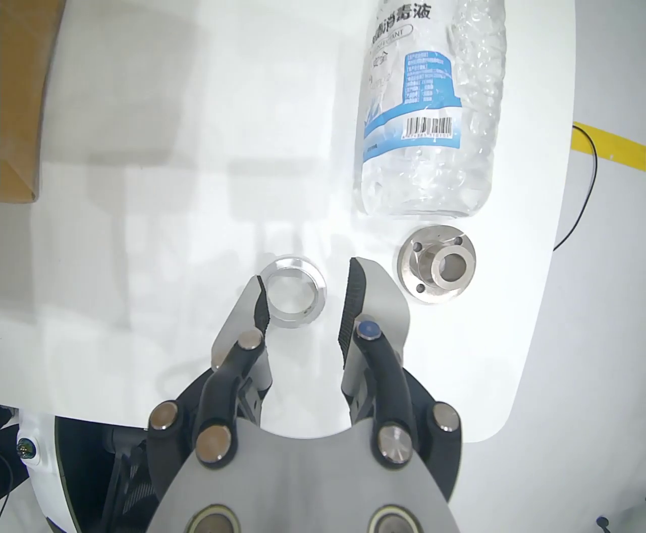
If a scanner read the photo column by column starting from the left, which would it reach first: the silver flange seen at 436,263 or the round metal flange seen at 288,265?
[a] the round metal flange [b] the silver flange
[a] the round metal flange
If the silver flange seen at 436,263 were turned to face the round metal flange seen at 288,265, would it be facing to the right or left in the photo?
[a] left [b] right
[a] left
